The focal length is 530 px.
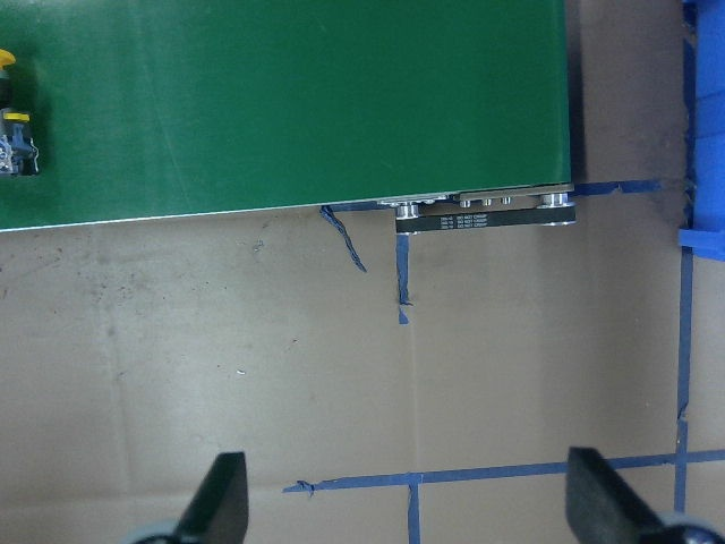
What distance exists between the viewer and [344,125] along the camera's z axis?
0.35m

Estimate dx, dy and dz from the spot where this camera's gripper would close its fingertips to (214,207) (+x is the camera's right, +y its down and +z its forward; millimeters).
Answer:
(-114, -101, 199)

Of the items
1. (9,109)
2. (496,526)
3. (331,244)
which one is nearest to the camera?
(9,109)

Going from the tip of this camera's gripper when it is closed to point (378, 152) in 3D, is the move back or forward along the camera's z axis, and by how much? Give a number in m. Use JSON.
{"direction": "forward", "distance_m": 0.196}

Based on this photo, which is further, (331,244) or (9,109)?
(331,244)

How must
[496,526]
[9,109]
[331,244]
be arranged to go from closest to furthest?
1. [9,109]
2. [331,244]
3. [496,526]

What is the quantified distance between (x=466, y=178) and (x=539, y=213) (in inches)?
2.25

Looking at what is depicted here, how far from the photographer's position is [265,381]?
448 millimetres

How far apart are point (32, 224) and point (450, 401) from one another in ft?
1.14

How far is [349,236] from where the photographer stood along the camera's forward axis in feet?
1.42

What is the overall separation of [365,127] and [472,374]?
22.8cm

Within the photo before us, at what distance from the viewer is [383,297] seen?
0.44 meters

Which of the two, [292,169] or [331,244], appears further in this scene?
[331,244]

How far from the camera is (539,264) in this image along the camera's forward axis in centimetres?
44.0

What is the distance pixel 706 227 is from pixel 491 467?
0.27m

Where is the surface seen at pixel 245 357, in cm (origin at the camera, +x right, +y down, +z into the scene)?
(-10.1, 7.2, 44.5)

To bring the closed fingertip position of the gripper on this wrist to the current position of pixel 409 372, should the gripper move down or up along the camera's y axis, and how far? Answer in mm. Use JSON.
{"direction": "down", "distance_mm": 28}

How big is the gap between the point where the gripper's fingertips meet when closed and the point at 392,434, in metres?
0.31

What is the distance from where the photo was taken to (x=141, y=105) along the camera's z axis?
0.35m

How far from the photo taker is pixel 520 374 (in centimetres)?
45.2

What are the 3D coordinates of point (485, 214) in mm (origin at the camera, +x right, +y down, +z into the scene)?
(85, -41, 373)

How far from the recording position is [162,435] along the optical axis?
1.487 ft

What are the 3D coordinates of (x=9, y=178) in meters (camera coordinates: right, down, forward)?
(-0.240, -0.063, 0.355)

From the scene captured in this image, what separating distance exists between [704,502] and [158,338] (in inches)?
19.85

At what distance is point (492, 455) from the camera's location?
461 mm

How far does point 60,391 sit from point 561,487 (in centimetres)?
44.2
